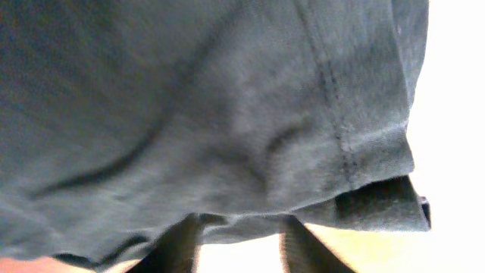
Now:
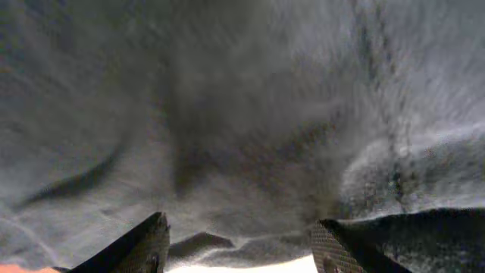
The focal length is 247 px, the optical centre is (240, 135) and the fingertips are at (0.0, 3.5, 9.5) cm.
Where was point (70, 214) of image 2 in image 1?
[87, 200]
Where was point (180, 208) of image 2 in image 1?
[188, 192]
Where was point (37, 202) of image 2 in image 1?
[56, 191]
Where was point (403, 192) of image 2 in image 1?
[350, 174]
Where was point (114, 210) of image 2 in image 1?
[127, 196]
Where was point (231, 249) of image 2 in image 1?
[225, 226]
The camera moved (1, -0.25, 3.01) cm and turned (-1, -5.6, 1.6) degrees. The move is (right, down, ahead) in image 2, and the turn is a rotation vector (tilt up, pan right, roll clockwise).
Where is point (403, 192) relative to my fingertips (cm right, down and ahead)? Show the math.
In image 1: (350, 174)
Lens distortion: small
With the camera's turn undone = (350, 174) rotated by (1, 5.6, -1.6) degrees = (381, 168)
Shift in y = 168 - 192 = -24 px
Pixels from centre = 168 - 135 = 33 px
Depth = (focal length * move down - pixels from centre * move ahead) / shift = (247 * (-0.25) - 33 * 3.01) / (-24) = (-61.75 - 99.33) / (-24) = -161.08 / (-24) = 6.7 cm
Right of the camera = (x - centre x) * depth / focal length = (403 - 240) * 6.7 / 247 = 4.4 cm
Down from the camera = (y - centre y) * depth / focal length = (192 - 135) * 6.7 / 247 = 1.5 cm
From the fingertips = (right, down, depth) - fingertips = (4.4, 1.5, 6.7) - (0.0, 3.5, 9.5) = (4.4, -2.0, -2.8) cm
Is that point where the fingertips would close? no
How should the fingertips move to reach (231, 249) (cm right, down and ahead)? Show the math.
In image 1: (225, 226)
Lens distortion: small
With the camera's turn undone = (225, 226) rotated by (1, 5.6, -1.6) degrees = (252, 221)
Shift in y = 221 - 249 = -28 px
Pixels from centre = 221 - 135 = 86 px
Depth = (focal length * move down - pixels from centre * move ahead) / shift = (247 * (-0.25) - 86 * 3.01) / (-28) = (-61.75 - 258.86) / (-28) = -320.61 / (-28) = 11.5 cm
Right of the camera = (x - centre x) * depth / focal length = (231 - 240) * 11.5 / 247 = -0.4 cm
Down from the camera = (y - centre y) * depth / focal length = (249 - 135) * 11.5 / 247 = 5.3 cm
From the fingertips = (right, down, depth) - fingertips = (-0.4, 5.3, 11.5) - (0.0, 3.5, 9.5) = (-0.4, 1.8, 2.0) cm
Is that point where the fingertips would close? no
